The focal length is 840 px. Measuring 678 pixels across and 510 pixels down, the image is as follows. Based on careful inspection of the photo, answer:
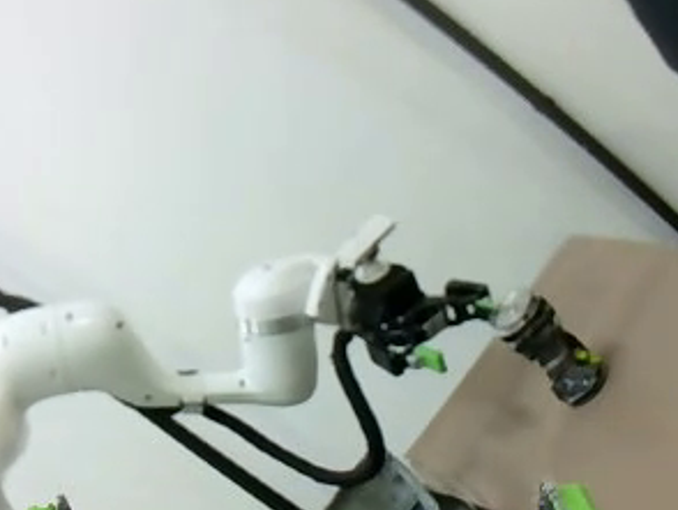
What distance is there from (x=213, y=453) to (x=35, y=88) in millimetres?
731

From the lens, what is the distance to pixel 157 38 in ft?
4.80

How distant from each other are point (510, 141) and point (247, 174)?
0.50 metres

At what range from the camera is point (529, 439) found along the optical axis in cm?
86.3

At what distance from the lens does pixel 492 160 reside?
156.4cm

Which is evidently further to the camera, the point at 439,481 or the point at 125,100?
the point at 125,100

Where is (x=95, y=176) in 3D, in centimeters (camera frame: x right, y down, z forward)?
(-43.3, -14.2, 144.8)

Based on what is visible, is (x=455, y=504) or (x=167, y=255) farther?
(x=167, y=255)

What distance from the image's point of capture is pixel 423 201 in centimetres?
154.7

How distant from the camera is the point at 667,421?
2.188ft

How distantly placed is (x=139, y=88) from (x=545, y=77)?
77.0cm

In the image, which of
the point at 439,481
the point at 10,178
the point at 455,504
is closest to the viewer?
the point at 455,504

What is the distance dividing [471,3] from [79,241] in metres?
0.86

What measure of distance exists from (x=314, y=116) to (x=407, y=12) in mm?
270

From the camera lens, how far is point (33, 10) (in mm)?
1425

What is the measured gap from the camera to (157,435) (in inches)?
58.30

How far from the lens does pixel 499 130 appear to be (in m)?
1.56

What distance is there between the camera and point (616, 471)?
682mm

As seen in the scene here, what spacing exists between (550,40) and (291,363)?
0.90 metres

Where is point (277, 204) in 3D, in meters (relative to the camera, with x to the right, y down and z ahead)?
(-0.109, -0.091, 1.500)

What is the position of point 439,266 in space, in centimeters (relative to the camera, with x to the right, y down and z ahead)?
(18.8, 2.1, 155.5)

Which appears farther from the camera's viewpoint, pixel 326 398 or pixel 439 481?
pixel 326 398

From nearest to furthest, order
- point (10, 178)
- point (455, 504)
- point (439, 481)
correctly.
point (455, 504) < point (439, 481) < point (10, 178)
